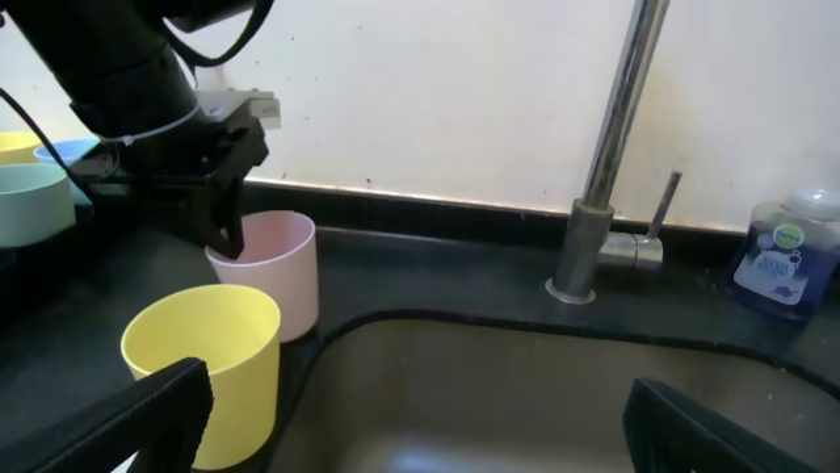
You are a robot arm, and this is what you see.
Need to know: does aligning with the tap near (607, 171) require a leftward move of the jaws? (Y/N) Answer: N
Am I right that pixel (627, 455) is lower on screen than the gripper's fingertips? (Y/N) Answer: Y.
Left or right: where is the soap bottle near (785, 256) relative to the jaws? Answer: Going by the photo, right.
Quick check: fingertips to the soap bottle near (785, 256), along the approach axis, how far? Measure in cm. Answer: That'd be 26.1cm.
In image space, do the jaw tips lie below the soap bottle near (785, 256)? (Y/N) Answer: Y.
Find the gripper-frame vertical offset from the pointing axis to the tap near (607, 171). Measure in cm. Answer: The up/down move of the end effector in its own frame that lines it up with the tap near (607, 171) is 4.5cm down.
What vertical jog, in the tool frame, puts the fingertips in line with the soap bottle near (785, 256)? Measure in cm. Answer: Go 11.9cm down.
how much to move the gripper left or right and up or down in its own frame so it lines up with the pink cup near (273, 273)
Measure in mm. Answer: It's 102mm left and 86mm down in the gripper's frame.
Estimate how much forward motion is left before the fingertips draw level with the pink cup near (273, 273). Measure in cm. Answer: About 17.4cm along the axis.
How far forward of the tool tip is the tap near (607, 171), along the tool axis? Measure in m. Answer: About 0.271m, forward only.
